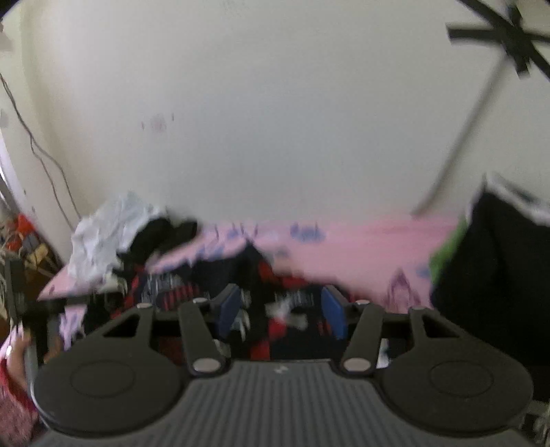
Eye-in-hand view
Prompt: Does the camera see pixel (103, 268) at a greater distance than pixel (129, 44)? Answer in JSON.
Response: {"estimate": true}

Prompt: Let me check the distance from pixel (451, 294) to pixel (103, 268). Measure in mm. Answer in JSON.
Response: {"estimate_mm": 509}

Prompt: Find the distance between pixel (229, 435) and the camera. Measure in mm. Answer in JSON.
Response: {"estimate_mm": 35}

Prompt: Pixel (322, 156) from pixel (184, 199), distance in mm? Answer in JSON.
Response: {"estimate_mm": 254}

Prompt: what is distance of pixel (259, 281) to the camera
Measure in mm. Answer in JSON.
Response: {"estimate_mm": 279}

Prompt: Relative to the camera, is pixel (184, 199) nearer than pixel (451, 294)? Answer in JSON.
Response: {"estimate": false}

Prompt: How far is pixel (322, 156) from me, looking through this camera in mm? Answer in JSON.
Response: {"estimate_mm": 290}

